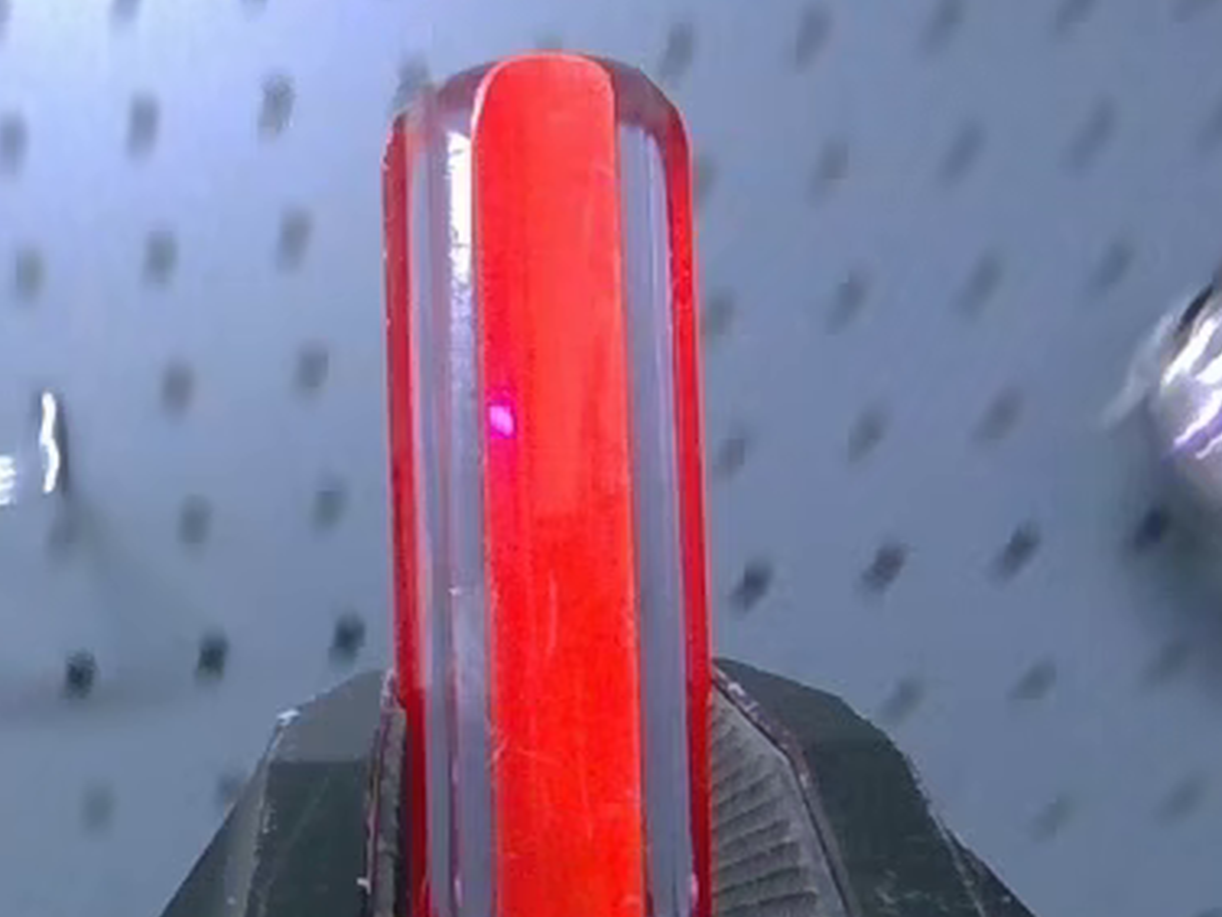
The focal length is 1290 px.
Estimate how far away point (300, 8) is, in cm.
23.8
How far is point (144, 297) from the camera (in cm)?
23.6
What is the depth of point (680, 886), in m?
0.090
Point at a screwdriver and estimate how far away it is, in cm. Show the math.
Position in the image: (537, 173)
Edges: (407, 718), (703, 710)
Span in pixels = √((703 − 407)² + (718 − 710)²) = 296 px
True span ≈ 2.1 cm
Distance from the camera = focal length × true span / span in pixels = 1290 × 2.1 / 296 = 9.2 cm
